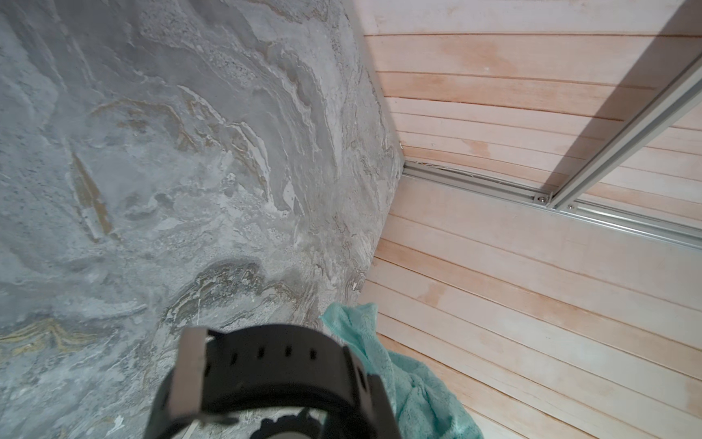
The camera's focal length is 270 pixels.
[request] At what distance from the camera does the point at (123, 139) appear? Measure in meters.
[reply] ~0.172m.
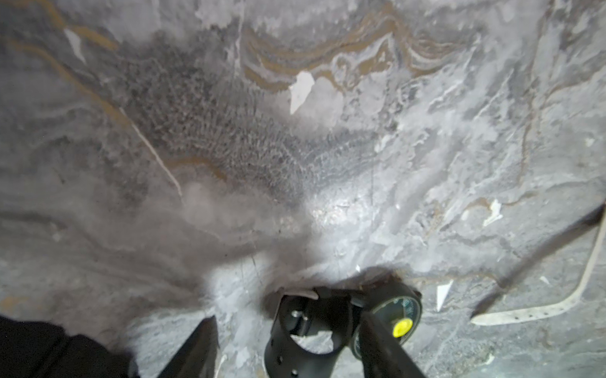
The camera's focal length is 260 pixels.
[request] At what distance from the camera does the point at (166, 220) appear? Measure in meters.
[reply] ~0.084m.
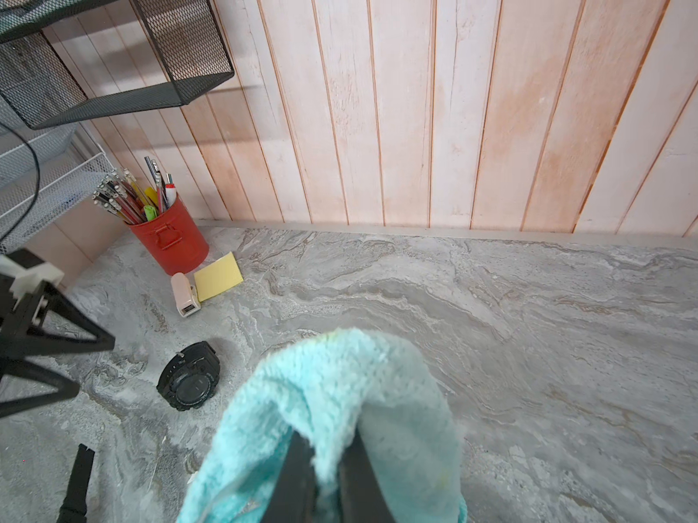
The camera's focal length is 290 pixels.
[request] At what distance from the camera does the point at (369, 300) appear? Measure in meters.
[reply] ~0.415m.
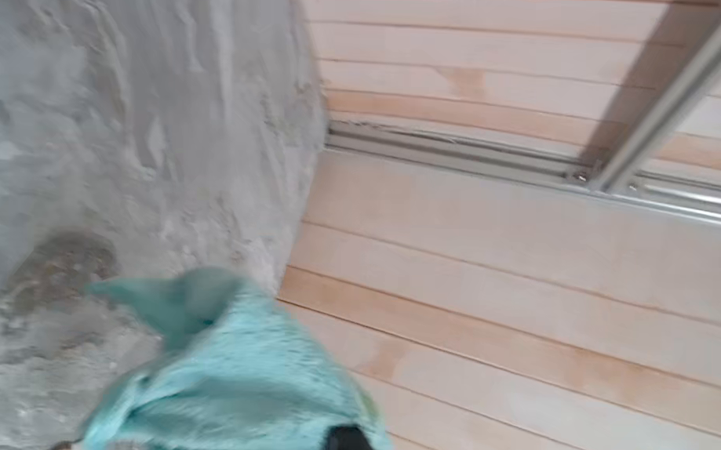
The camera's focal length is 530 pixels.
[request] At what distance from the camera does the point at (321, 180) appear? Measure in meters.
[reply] ~0.863m.
